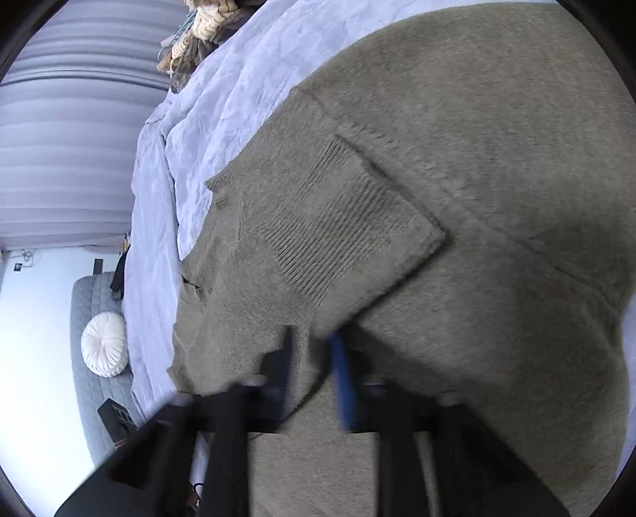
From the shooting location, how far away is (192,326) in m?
0.26

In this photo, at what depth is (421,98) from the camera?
78 millimetres

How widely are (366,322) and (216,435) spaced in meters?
0.08

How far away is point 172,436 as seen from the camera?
0.05 m

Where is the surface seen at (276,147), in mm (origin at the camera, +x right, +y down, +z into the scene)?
(-22, -77, 136)

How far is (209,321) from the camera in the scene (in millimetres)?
209

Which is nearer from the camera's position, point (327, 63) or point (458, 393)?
point (458, 393)

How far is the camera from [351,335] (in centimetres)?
11.1

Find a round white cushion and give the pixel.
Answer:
[105,344]

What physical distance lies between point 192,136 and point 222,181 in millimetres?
182

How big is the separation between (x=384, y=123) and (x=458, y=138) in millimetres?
35

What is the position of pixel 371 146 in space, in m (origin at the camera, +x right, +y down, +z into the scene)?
(0.027, -0.057, 0.098)

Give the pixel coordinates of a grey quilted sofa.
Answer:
(90, 394)

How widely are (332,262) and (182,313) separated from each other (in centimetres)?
24.6

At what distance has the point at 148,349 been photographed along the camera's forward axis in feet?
1.78

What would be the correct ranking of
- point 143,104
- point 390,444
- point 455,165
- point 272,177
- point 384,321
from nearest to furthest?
point 390,444 → point 455,165 → point 384,321 → point 272,177 → point 143,104

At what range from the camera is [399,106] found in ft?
0.28

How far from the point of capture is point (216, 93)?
0.22m

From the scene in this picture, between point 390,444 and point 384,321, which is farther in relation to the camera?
point 384,321
